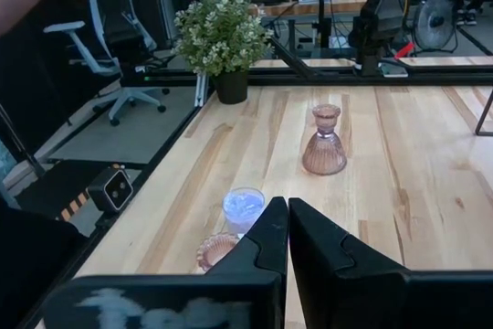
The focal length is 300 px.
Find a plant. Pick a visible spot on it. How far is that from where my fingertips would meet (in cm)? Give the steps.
Where the fingertips would meet: at (293, 215), depth ~ 10.9 cm
Plant: at (222, 45), depth ~ 53.5 cm
Forward = object depth - fingertip depth = 53.5 - 10.9 = 42.6 cm
Right of the fingertips ~ -8.6 cm
Down from the fingertips ~ -23.2 cm
Total distance = sqrt(forward**2 + right**2 + down**2) = sqrt(42.6**2 + (-8.6)**2 + (-23.2)**2) = 49.3 cm
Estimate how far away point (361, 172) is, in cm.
44.3
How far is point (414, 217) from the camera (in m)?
0.367
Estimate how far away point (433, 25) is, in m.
2.955
